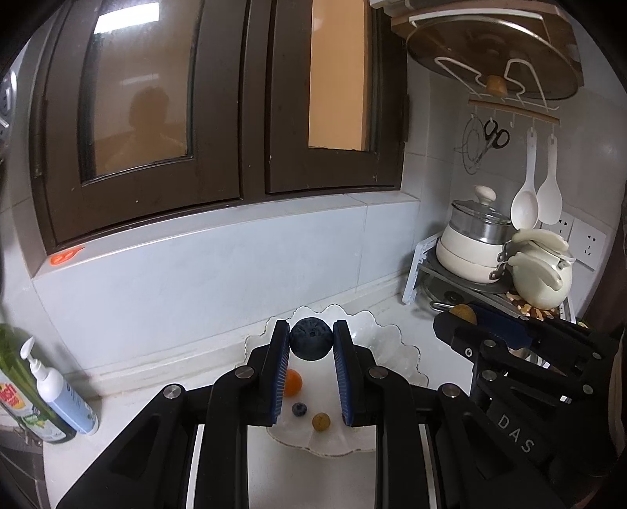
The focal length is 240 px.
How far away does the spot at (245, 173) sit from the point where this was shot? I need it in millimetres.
Approximately 361 millimetres

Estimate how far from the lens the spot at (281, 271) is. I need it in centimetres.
Approximately 40.0 centimetres

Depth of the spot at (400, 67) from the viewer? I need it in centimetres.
Approximately 40.5 centimetres

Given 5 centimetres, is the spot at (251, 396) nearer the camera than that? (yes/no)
No

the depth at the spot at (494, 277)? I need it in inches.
Approximately 15.4 inches

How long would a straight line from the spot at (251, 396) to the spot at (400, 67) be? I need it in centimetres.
Approximately 66.6 centimetres

